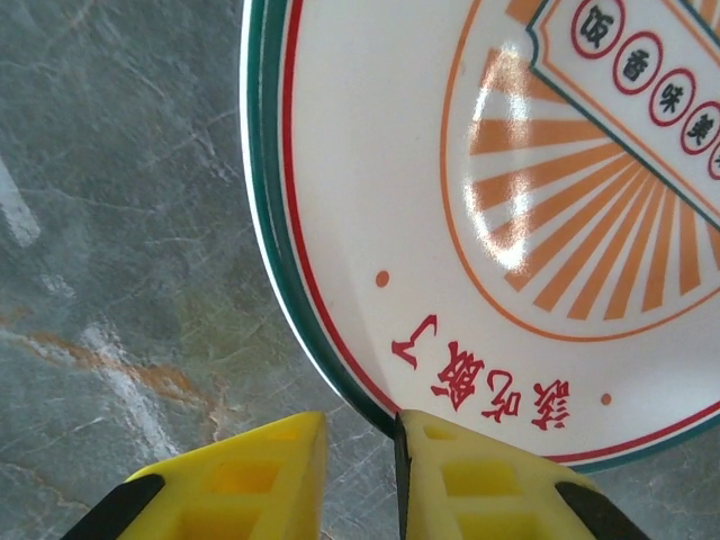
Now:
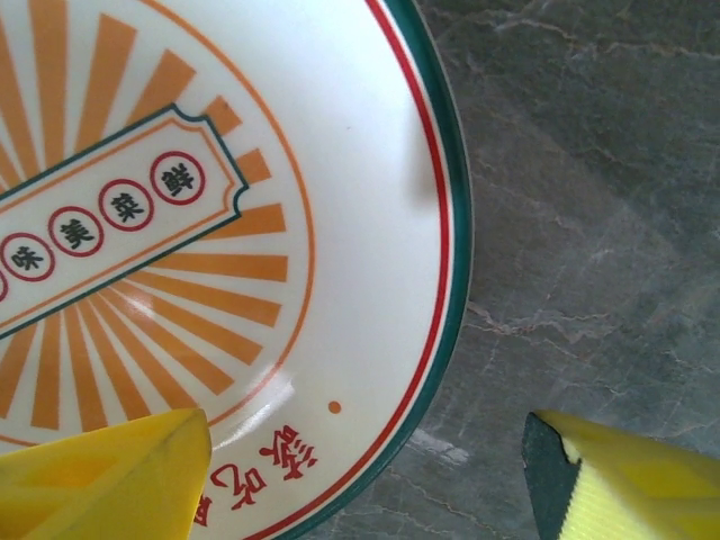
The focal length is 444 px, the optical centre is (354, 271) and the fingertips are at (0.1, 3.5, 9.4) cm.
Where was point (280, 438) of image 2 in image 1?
[555, 388]
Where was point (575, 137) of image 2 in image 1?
out of view
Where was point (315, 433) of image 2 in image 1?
[578, 406]
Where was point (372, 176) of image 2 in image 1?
out of view
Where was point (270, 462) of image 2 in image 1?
[533, 400]
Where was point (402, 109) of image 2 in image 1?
out of view
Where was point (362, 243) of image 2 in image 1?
out of view
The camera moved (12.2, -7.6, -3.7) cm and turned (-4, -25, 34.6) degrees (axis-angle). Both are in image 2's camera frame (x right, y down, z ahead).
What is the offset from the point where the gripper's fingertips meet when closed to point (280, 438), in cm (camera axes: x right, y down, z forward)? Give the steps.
Match in image 1: (555, 388)
Lens distortion: small
Without the rotation = (555, 388) rotated by (4, 25, -34.6) degrees = (897, 136)
Parallax in x = 897 − 280 = 617 px
Pixels from centre = 897 − 354 = 543 px
Depth = (focal length × move right − pixels from centre × move ahead) ÷ parallax = (444 × 12.2 − 543 × (-3.7)) ÷ 617 = (5416.8 − (-2009.1)) ÷ 617 = 7425.9 ÷ 617 = 12.0 cm
Right of the camera = (x − centre x) × depth ÷ focal length = (280 − 354) × 12.0 ÷ 444 = -2.0 cm
Down from the camera = (y − centre y) × depth ÷ focal length = (438 − 271) × 12.0 ÷ 444 = 4.5 cm
From the fingertips = (right, down, depth) − fingertips = (-2.0, 4.5, 12.0) − (0.1, 3.5, 9.4) = (-2.1, 1.0, 2.6) cm
Is that point where the fingertips would close? no
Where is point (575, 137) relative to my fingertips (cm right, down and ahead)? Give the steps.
Match in image 1: out of view, so can't triangulate
Estimated depth ≈ 10.4 cm
Right of the camera = (x − centre x) × depth ÷ focal length = (575 − 354) × 10.4 ÷ 444 = 5.2 cm
Down from the camera = (y − centre y) × depth ÷ focal length = (137 − 271) × 10.4 ÷ 444 = -3.1 cm
From the fingertips = (right, down, depth) − fingertips = (5.2, -3.1, 10.4) − (0.1, 3.5, 9.4) = (5.1, -6.6, 1.0) cm
Is that point where the fingertips would close? no
